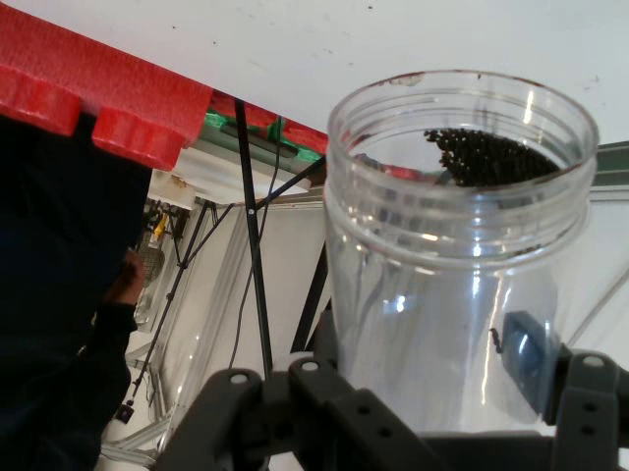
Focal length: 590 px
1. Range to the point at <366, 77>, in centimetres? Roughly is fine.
Around 56 cm.
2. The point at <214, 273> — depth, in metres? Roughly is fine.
Around 3.06 m.
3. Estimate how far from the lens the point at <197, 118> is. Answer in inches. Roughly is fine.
Around 32 in.
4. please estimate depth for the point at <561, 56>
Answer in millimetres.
Around 406 mm.
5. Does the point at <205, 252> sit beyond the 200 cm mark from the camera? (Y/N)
Y.
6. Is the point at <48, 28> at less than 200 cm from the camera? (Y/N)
Y.
